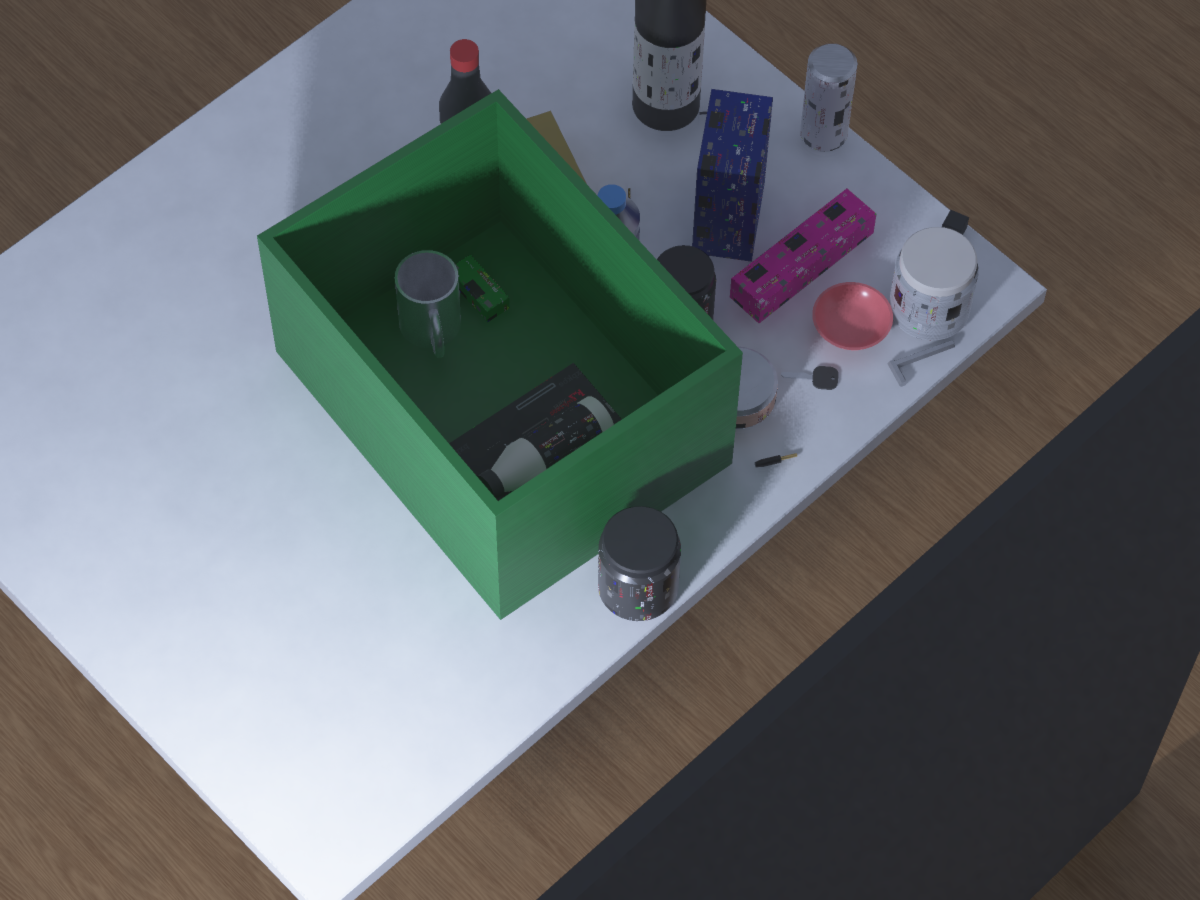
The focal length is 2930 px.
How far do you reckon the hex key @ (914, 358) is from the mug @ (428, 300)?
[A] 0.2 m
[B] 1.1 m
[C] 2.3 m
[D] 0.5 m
[D]
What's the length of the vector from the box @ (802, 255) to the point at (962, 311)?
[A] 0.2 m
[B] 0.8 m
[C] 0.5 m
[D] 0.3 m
[A]
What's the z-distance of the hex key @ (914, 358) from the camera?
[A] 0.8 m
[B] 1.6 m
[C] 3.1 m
[C]
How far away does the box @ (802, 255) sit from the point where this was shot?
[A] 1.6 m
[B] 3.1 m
[B]
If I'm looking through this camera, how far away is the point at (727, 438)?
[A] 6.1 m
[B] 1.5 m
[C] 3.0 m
[C]
